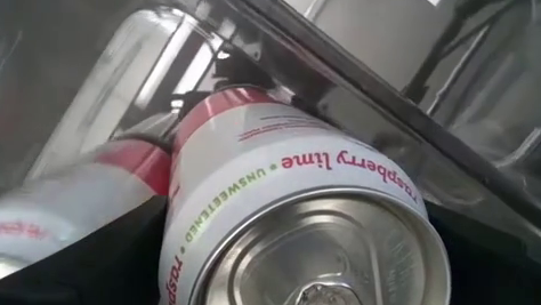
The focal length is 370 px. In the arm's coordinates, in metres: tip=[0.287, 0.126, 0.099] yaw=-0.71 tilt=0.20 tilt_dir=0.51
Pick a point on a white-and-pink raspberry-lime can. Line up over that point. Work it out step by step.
White-and-pink raspberry-lime can: at (283, 238)
Going straight down, the gripper lands at: (297, 214)
Offset right in the picture ≈ -0.009 m
Offset up in the picture ≈ 0.008 m (as if seen from straight overhead; perspective puts the point's pixel below the landing spot)
Picture right, in the arm's axes = (cos(yaw), sin(yaw)) = (cos(-0.71), sin(-0.71)) = (0.758, -0.652)
Picture up, in the arm's axes = (-sin(yaw), cos(yaw)) = (0.652, 0.758)
Move = offset right * picture right + offset up * picture up = -0.009 * (0.758, -0.652) + 0.008 * (0.652, 0.758) = (-0.002, 0.012) m
Goal = tip + move = (0.287, 0.126) + (-0.002, 0.012) = (0.285, 0.138) m
Length of the move = sqrt((-0.002)^2 + 0.012^2) = 0.012 m
Already lined up (within 0.02 m)? 0.012 < 0.02, so yes
